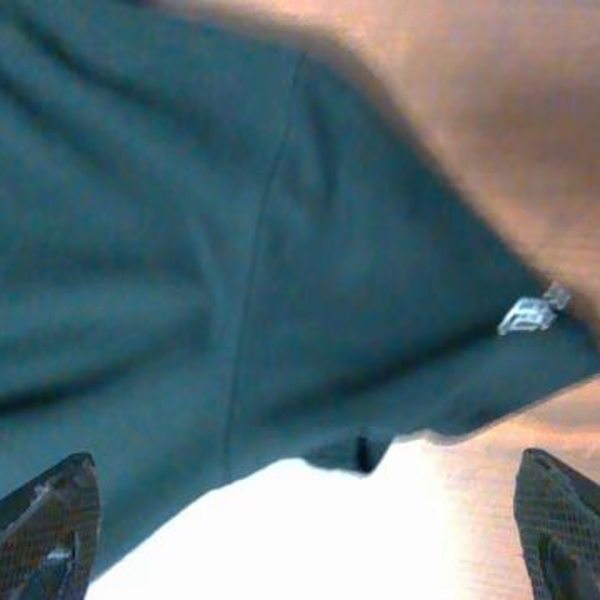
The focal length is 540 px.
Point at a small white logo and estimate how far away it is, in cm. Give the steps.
Location: (532, 315)
Opposite edges: (516, 330), (560, 287)
Apparent size = √((560 - 516)² + (330 - 287)²) = 62 px
Real size ≈ 2.6 cm
Distance from the camera = focal length × real size / apparent size = 540 × 2.6 / 62 = 22.6 cm
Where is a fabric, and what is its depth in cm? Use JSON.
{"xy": [135, 264], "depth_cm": 25.7}
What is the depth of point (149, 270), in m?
0.256
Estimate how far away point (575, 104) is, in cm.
22.2
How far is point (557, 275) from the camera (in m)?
0.222
